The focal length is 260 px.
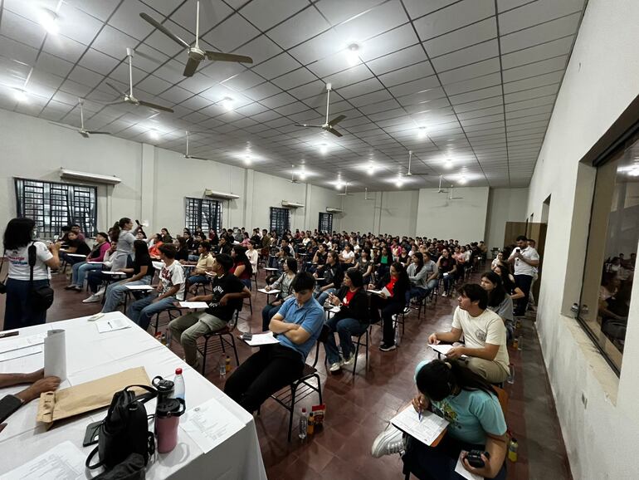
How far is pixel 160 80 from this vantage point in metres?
4.76

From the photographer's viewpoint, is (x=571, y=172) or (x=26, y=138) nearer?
(x=571, y=172)

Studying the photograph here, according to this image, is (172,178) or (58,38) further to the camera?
(172,178)

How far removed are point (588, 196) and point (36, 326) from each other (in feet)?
16.2

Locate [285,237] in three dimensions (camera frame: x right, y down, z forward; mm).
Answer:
(-1311, -81, 10031)

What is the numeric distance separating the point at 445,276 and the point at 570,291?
12.5 feet

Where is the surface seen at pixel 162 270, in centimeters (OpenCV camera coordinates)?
(-225, 43, 368)

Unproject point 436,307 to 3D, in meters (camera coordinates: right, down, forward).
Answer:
(2.63, 1.51, 5.75)

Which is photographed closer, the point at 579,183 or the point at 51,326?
the point at 51,326

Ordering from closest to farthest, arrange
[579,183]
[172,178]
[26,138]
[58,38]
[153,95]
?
1. [579,183]
2. [58,38]
3. [153,95]
4. [26,138]
5. [172,178]

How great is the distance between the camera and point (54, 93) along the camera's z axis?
5602 millimetres

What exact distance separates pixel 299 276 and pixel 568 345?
244 centimetres

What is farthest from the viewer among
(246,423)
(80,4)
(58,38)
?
(58,38)

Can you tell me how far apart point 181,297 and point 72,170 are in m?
7.50

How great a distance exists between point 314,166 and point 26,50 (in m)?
8.16

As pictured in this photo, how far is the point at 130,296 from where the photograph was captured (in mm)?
5137

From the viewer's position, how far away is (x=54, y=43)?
387cm

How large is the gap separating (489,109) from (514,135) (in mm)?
1923

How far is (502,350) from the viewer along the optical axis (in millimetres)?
2158

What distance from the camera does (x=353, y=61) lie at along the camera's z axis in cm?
379

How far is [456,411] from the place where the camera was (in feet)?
4.40

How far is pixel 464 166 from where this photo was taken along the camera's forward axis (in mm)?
9477

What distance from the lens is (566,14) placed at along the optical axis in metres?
2.77
